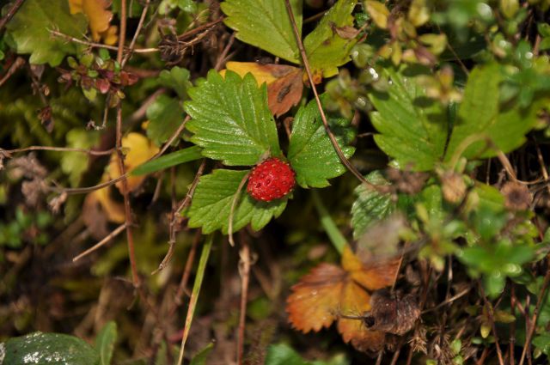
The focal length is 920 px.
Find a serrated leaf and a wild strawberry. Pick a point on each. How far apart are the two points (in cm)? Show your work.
Serrated leaf: pixel (408, 123), depth ≈ 22.0 cm
Wild strawberry: pixel (271, 180), depth ≈ 22.8 cm
Difference across the image ≈ 3.6 cm
Depth difference = 22.8 − 22.0 = 0.8 cm
Total distance = √(difference across the image² + depth difference²) = √(3.6² + 0.8²) = 3.7 cm
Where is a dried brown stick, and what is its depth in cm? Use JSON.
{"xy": [101, 242], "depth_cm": 26.0}
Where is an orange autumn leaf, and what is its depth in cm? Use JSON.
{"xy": [340, 299], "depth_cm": 25.0}
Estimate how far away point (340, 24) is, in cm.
23.2
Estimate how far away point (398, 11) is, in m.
0.22
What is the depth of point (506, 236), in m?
0.21
